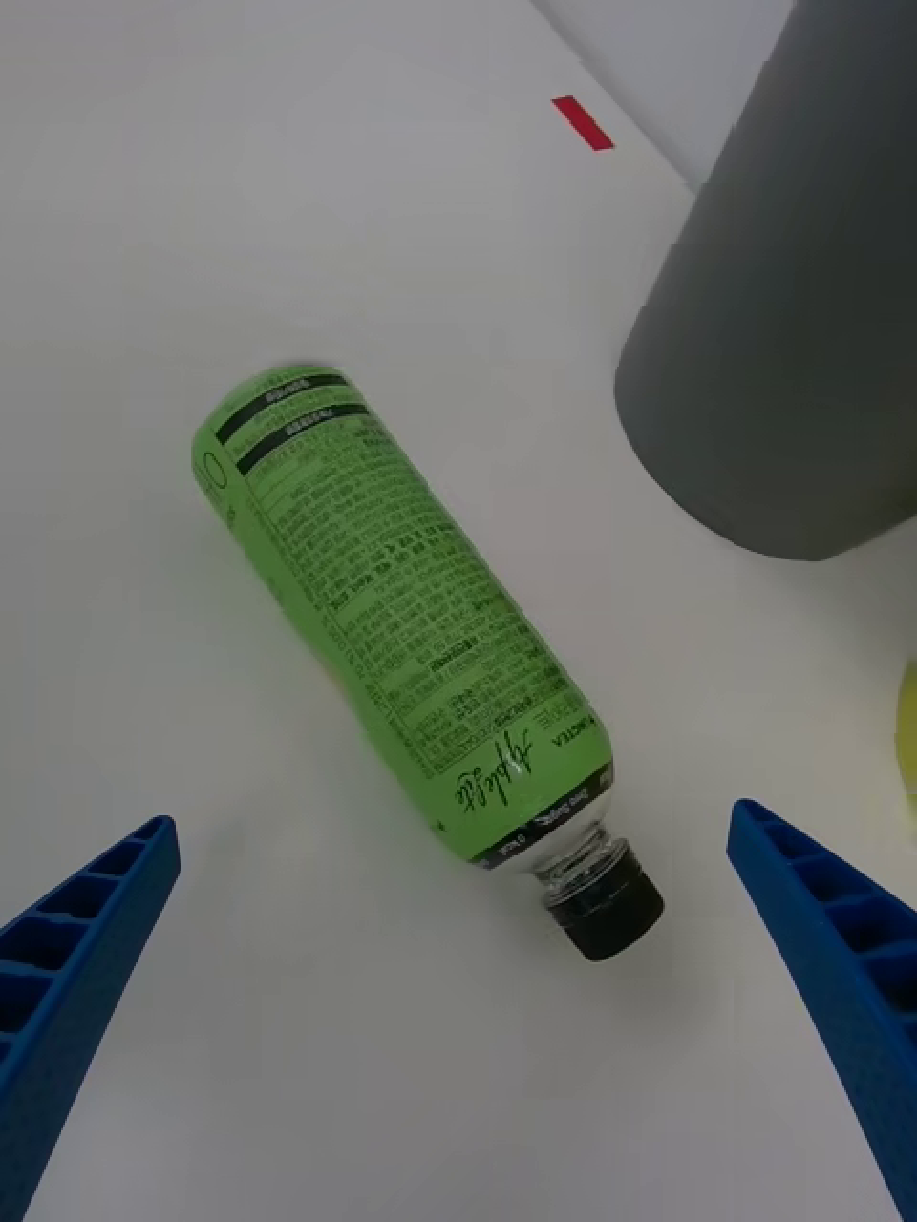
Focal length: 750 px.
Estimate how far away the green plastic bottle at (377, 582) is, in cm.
22.2
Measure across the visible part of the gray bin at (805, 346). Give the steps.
True span ≈ 18.6 cm
Edges: (765, 63), (765, 554)
Span in the image = 554 - 63 = 491 px
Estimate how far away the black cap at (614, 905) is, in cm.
22.2
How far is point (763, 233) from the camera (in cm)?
24.8
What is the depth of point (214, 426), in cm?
23.2
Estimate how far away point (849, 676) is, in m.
0.328
